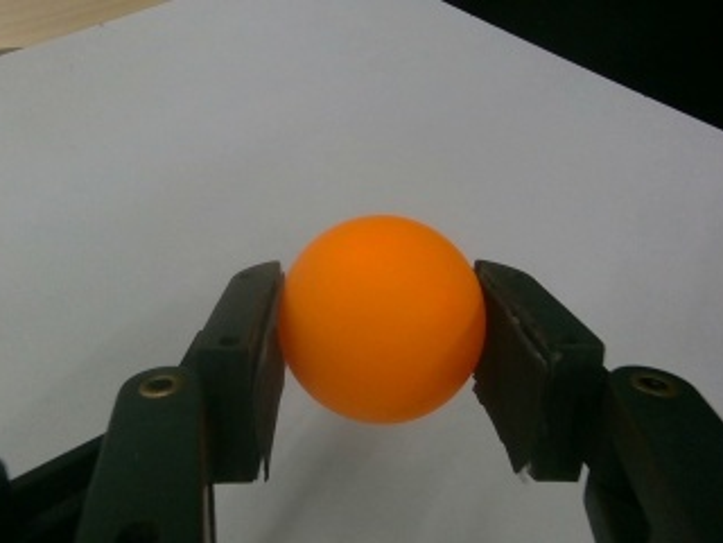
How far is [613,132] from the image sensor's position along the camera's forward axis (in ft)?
0.911

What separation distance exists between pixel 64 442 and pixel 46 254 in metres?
0.069

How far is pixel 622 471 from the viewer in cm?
6.5

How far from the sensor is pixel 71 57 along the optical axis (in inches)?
9.16

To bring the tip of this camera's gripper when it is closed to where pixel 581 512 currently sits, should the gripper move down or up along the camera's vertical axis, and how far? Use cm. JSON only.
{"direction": "down", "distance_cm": 6.3}

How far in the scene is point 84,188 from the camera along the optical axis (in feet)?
0.603

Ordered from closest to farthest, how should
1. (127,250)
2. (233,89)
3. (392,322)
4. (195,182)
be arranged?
1. (392,322)
2. (127,250)
3. (195,182)
4. (233,89)

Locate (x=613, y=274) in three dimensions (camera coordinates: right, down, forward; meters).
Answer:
(0.104, 0.001, 0.210)

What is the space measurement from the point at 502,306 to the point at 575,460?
0.082ft

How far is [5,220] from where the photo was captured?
0.551 ft

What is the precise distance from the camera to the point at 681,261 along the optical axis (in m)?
0.223

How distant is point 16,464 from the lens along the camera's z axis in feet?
0.402

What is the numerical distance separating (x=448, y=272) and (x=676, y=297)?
17.7 cm

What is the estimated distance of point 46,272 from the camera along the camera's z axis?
0.159m

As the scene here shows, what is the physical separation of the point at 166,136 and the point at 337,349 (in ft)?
0.576

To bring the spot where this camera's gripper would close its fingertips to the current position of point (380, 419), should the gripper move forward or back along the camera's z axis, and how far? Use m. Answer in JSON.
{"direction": "back", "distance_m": 0.035}

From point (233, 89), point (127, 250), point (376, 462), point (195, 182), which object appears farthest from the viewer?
point (233, 89)

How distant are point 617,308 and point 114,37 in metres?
0.275

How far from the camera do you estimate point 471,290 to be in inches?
3.10

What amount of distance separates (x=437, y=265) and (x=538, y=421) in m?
0.027

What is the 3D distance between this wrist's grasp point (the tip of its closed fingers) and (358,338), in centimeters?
4.3

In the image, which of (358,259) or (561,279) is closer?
(358,259)

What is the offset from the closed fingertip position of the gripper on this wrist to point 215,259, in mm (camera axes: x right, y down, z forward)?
(-55, -12, 62)

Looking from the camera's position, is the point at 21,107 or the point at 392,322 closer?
the point at 392,322

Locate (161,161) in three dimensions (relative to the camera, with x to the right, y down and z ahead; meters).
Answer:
(-0.084, -0.046, 0.201)

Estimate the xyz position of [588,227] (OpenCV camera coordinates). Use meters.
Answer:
(0.101, -0.020, 0.226)

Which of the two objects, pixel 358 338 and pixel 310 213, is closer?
pixel 358 338
